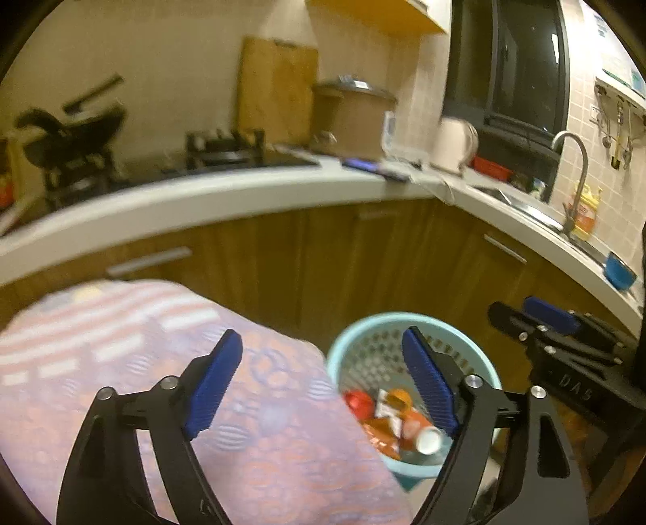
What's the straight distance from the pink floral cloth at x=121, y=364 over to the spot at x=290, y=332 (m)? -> Close to 0.469 meters.
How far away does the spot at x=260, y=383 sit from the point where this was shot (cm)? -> Looks like 21.0 centimeters.
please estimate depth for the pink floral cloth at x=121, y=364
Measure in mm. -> Approximately 181 millimeters.
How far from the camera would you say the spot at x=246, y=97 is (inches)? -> 26.9 inches or so.
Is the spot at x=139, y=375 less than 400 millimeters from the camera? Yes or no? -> Yes
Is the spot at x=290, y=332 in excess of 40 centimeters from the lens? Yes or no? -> Yes
